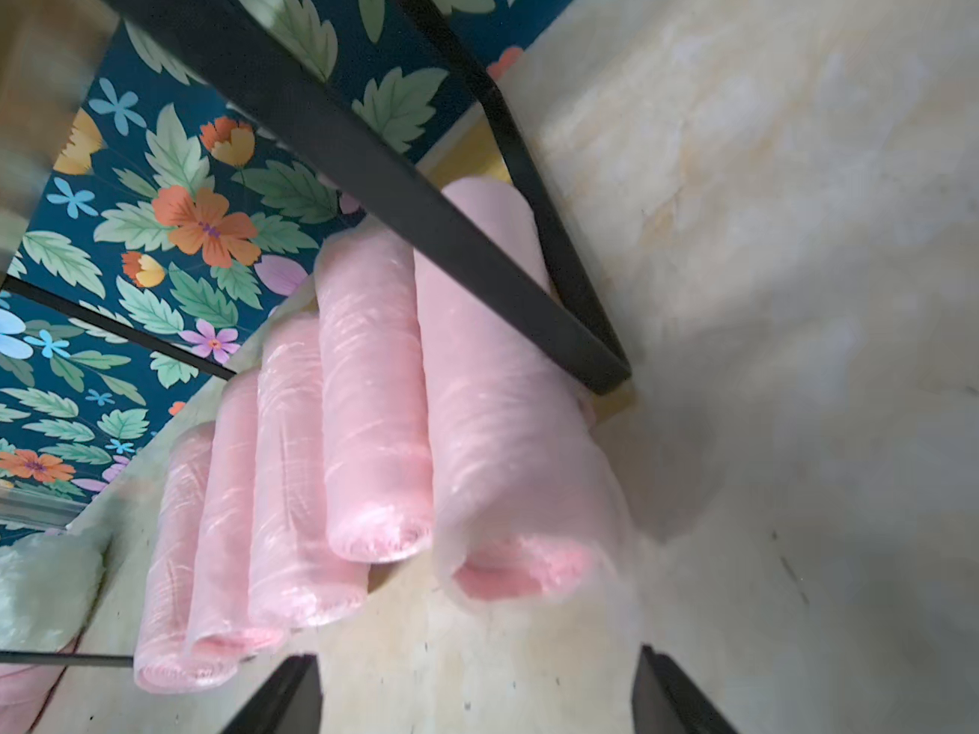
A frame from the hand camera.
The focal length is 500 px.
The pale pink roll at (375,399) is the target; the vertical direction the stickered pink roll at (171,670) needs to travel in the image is up.
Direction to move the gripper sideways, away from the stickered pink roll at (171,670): right.
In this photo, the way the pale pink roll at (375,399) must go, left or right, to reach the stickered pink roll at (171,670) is left.
